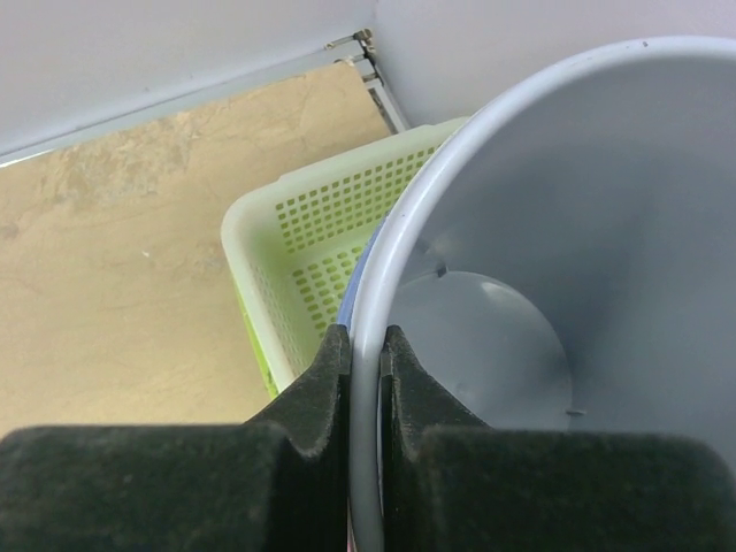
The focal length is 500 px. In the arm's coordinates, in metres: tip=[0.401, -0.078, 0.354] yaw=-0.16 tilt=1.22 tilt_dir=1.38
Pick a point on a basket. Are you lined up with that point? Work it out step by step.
Basket: pixel (297, 227)
Going straight down, the gripper lands at: (367, 335)
Gap right in the image ≈ -0.043 m
Gap up in the image ≈ 0.152 m
Image right, in the arm's axes = (cos(yaw), sin(yaw)) = (cos(-0.16), sin(-0.16)) = (0.987, -0.159)
Image up, in the arm's axes = (-sin(yaw), cos(yaw)) = (0.159, 0.987)
Move = gap right × image right + gap up × image up = -0.043 × (0.987, -0.159) + 0.152 × (0.159, 0.987) = (-0.018, 0.157) m
New position = tip + move = (0.401, -0.078) + (-0.018, 0.157) = (0.383, 0.079) m
Length of the move = √((-0.018)² + 0.157²) = 0.158 m
Lined up (within 0.02 m)? 0.158 ≥ 0.02, so no
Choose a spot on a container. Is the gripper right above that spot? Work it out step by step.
Container: pixel (608, 263)
Going straight down, the gripper lands at: (367, 335)
Gap right in the image ≈ 0.108 m
Gap up in the image ≈ 0.043 m
Image right, in the arm's axes = (cos(yaw), sin(yaw)) = (cos(-0.16), sin(-0.16)) = (0.987, -0.159)
Image up, in the arm's axes = (-sin(yaw), cos(yaw)) = (0.159, 0.987)
Move = gap right × image right + gap up × image up = 0.108 × (0.987, -0.159) + 0.043 × (0.159, 0.987) = (0.113, 0.025) m
New position = tip + move = (0.401, -0.078) + (0.113, 0.025) = (0.514, -0.053) m
Length of the move = √(0.113² + 0.025²) = 0.116 m
Lined up (within 0.02 m)? 0.116 ≥ 0.02, so no
